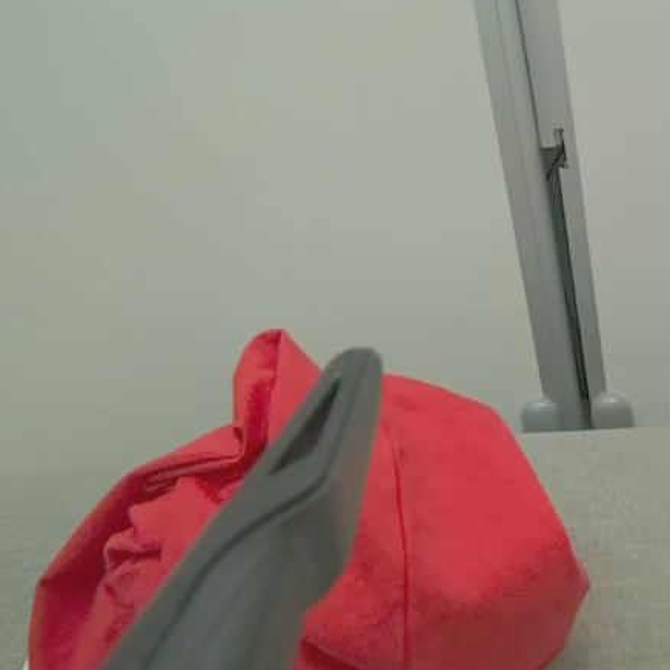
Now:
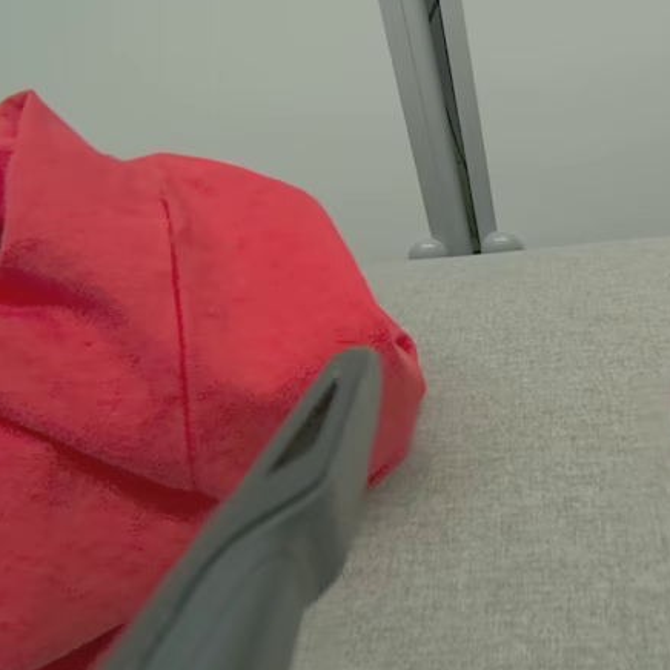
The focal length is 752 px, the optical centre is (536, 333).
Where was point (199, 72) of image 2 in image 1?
[344, 248]
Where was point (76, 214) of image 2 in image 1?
hidden
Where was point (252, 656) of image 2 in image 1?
on the gripper
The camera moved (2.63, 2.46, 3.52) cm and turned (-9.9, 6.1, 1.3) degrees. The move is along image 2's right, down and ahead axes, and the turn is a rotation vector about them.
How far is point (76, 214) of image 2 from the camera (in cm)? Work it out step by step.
Match in image 1: hidden, so can't triangulate
Estimated depth ≈ 18.0 cm
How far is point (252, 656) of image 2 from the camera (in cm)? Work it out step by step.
Match in image 1: it moves with the camera, so can't triangulate
Estimated depth ≈ 6.6 cm
